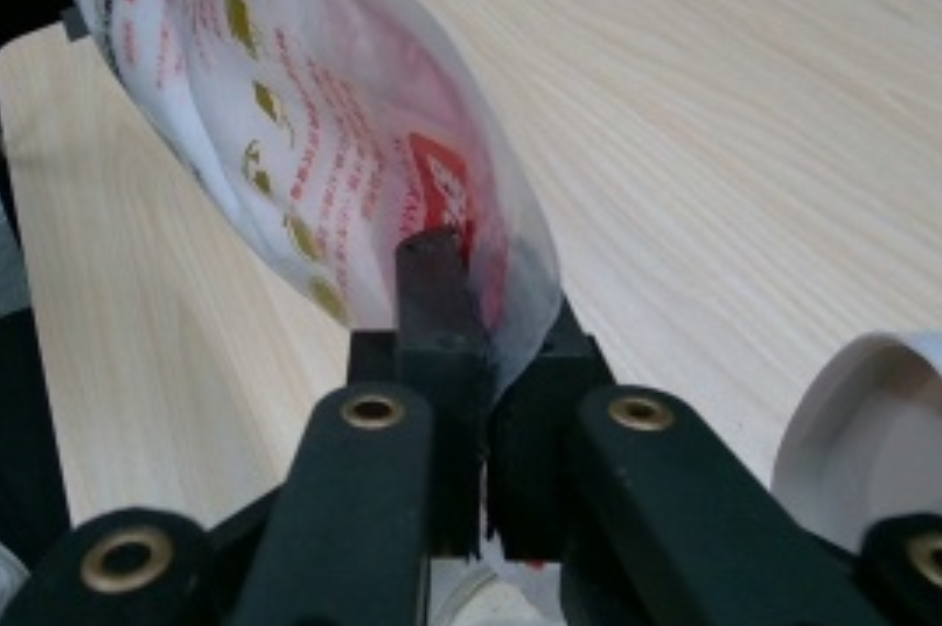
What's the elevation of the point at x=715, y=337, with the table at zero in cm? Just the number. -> 0.0
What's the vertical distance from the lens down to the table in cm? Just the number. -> 27.6
